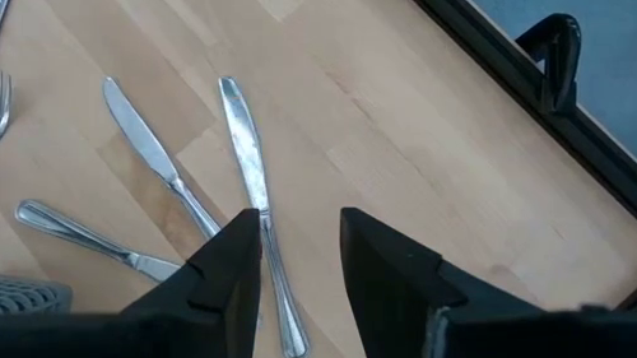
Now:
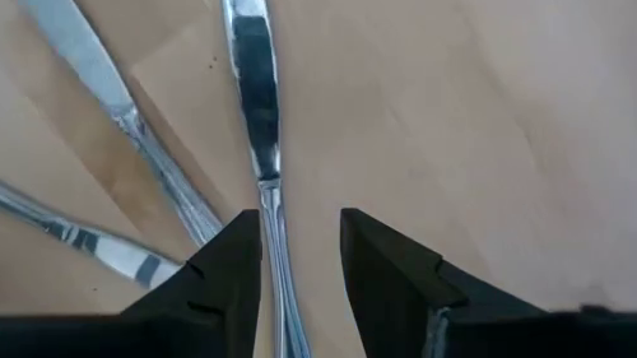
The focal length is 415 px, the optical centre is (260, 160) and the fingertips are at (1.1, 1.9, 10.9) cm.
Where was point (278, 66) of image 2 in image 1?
[259, 143]
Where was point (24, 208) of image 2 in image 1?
[110, 245]
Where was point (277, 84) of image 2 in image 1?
[260, 153]
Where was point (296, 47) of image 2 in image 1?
[266, 132]
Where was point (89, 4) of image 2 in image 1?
[153, 123]
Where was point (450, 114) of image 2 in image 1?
[366, 161]
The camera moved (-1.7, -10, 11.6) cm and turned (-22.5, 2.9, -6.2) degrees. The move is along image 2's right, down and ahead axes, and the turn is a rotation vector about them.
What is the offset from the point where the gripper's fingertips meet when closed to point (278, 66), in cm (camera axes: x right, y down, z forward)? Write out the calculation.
Match in image 1: (259, 143)
Lens distortion: small
Corrected for the turn = (259, 143) rotated by (22.5, -2.9, 6.2) degrees = (248, -33)
Disparity in y = -33 − 66 = -99 px
Pixels from centre = -33 − 160 = -193 px
Depth = (focal length × move down − pixels from centre × move ahead) / disparity = (415 × (-10) − (-193) × 11.6) / (-99) = (-4150 − (-2238.8)) / (-99) = -1911.2 / (-99) = 19.3 cm
Right of the camera = (x − centre x) × depth / focal length = (278 − 260) × 19.3 / 415 = 0.8 cm
Down from the camera = (y − centre y) × depth / focal length = (66 − 160) × 19.3 / 415 = -4.4 cm
From the fingertips = (right, down, depth) − fingertips = (0.8, -4.4, 19.3) − (1.1, 1.9, 10.9) = (-0.3, -6.3, 8.4) cm
Would the fingertips close on that exact spot? no
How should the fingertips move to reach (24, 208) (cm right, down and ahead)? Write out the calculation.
Match in image 1: (110, 245)
Lens distortion: small
Corrected for the turn = (110, 245) rotated by (22.5, -2.9, 6.2) degrees = (85, 62)
Disparity in y = 62 − 208 = -146 px
Pixels from centre = 62 − 160 = -98 px
Depth = (focal length × move down − pixels from centre × move ahead) / disparity = (415 × (-10) − (-98) × 11.6) / (-146) = (-4150 − (-1136.8)) / (-146) = -3013.2 / (-146) = 20.6 cm
Right of the camera = (x − centre x) × depth / focal length = (24 − 260) × 20.6 / 415 = -11.7 cm
Down from the camera = (y − centre y) × depth / focal length = (208 − 160) × 20.6 / 415 = 2.4 cm
From the fingertips = (right, down, depth) − fingertips = (-11.7, 2.4, 20.6) − (1.1, 1.9, 10.9) = (-12.8, 0.5, 9.7) cm
Would the fingertips close on that exact spot? no
